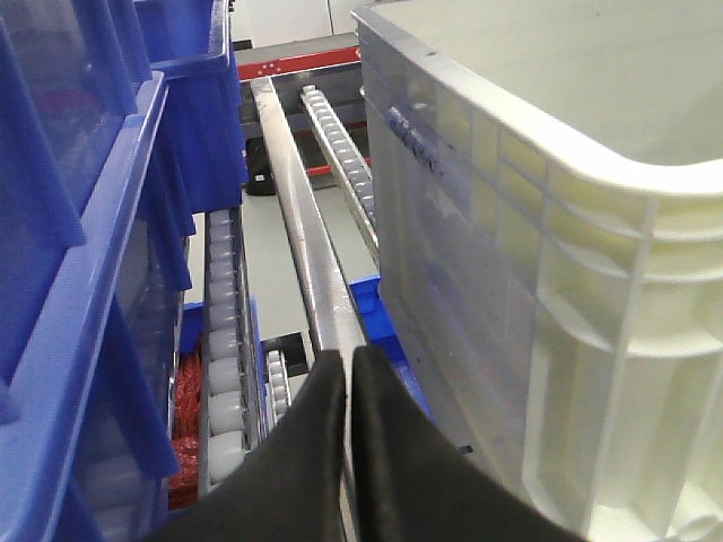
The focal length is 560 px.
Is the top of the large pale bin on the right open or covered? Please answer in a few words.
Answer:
Open at the top
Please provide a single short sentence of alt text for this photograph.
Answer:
A pale plastic bin and blue bins stand on racks fitted with roller tracks and metal rails.
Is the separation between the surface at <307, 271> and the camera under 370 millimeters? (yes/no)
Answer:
no
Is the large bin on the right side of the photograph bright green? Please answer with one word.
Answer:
No
